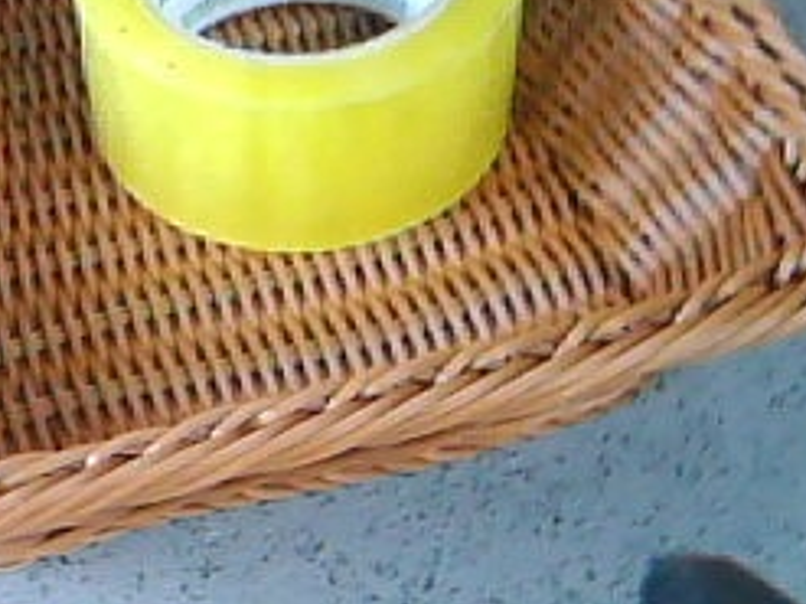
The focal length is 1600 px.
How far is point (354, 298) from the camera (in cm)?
38.1
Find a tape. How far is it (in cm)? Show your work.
Pixel: (292, 151)
Opposite edges: (83, 34), (517, 34)
Apparent span = 517 - 83 = 434 px
Physical span ≈ 10.1 cm
Distance from the camera = focal length × physical span / apparent span = 1600 × 10.1 / 434 = 37.2 cm
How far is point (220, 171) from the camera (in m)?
0.371
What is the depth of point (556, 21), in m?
0.409
